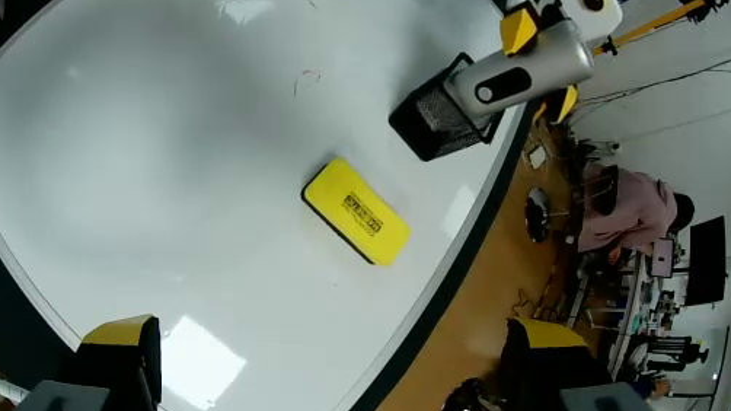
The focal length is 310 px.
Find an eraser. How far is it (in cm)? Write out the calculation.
Position in the image: (358, 214)
Endpoints: (338, 235), (378, 194)
Size in the image = √((378 − 338)² + (235 − 194)²) = 57 px
Real size ≈ 5.5 cm
Distance = focal length × real size ÷ size in the image = 310 × 5.5 ÷ 57 = 29.9 cm
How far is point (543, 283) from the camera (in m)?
1.69
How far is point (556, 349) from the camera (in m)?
0.06
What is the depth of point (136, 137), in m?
0.24
